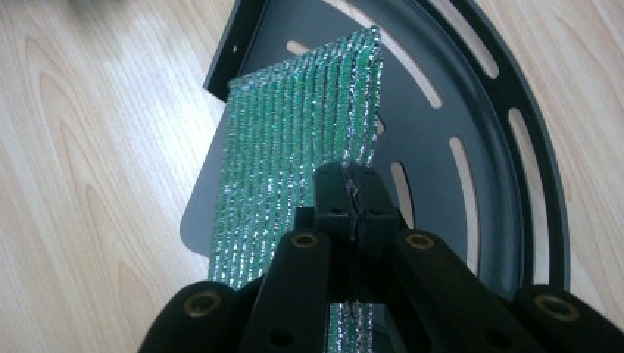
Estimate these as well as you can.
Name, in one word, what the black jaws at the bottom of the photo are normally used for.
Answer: Gripping
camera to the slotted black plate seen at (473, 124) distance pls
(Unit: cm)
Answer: 20.2 cm or so.
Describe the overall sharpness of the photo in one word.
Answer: Soft
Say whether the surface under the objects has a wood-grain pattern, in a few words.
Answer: Yes, it does.
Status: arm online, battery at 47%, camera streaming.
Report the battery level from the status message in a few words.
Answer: 47%
